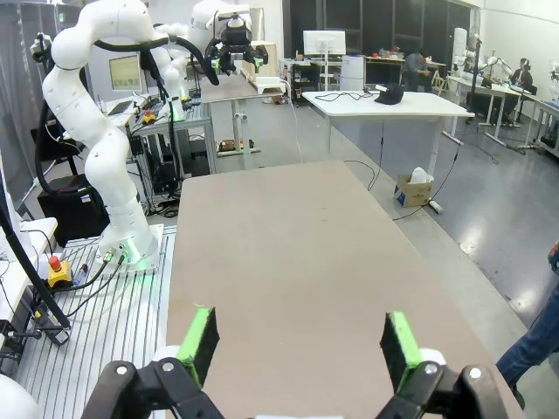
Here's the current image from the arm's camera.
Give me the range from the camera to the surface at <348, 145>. around 137.2in
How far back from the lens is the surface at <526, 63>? around 135.4in
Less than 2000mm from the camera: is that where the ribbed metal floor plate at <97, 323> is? yes
